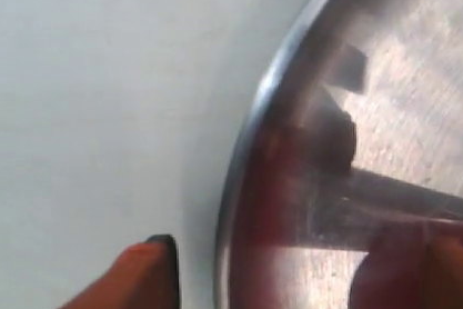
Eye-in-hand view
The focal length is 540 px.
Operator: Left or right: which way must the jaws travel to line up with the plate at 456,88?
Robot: right
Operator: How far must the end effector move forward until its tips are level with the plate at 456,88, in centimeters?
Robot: approx. 5.5 centimeters
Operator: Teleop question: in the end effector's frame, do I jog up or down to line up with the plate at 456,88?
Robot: up
